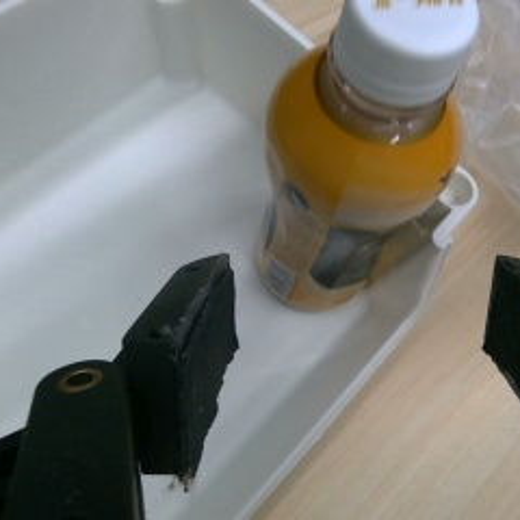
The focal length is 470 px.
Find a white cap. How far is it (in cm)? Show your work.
Position in the image: (401, 42)
Edge pixels: (334, 53), (469, 53)
Size in pixels = 469 − 334 = 135 px
True size ≈ 3.0 cm
Distance from the camera = focal length × true size ÷ size in pixels = 470 × 3.0 ÷ 135 = 10.4 cm
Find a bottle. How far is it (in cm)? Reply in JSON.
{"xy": [362, 118], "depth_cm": 11.6}
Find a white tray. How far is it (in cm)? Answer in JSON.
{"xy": [63, 176], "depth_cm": 25.1}
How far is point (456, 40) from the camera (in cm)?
9.9
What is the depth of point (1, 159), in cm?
23.2
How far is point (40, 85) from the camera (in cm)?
22.2
